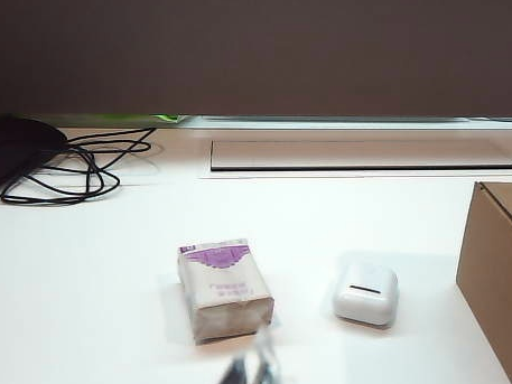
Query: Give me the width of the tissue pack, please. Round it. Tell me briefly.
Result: Somewhere near 2 inches.
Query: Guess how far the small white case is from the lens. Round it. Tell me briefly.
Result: It's 14 inches away.
